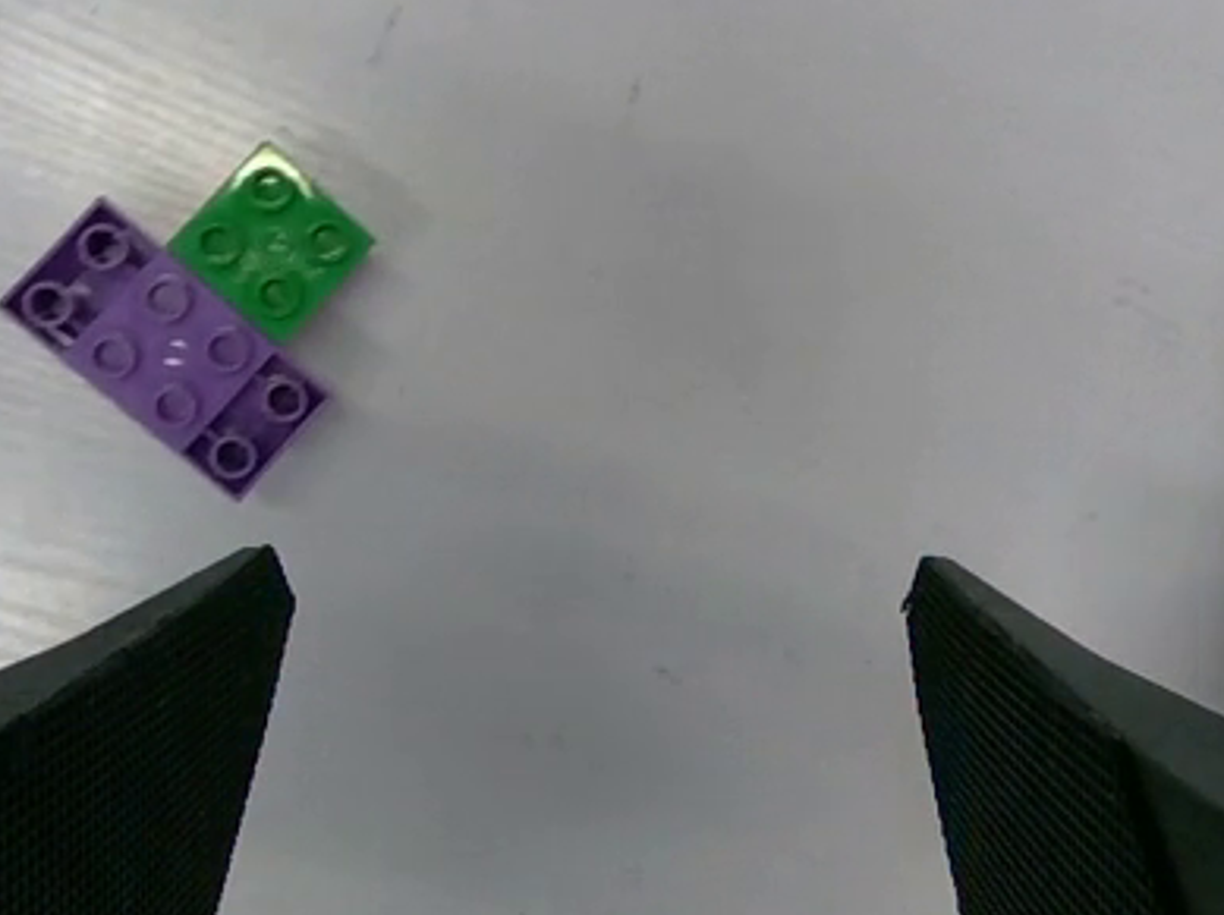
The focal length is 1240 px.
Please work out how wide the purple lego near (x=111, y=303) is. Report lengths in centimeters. 3.0 cm
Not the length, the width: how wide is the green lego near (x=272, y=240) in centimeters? 3.1 cm
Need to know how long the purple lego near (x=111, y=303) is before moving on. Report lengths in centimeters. 6.2 cm
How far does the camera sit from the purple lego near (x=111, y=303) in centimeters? 25.7 cm
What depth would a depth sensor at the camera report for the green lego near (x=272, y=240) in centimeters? 26.4 cm
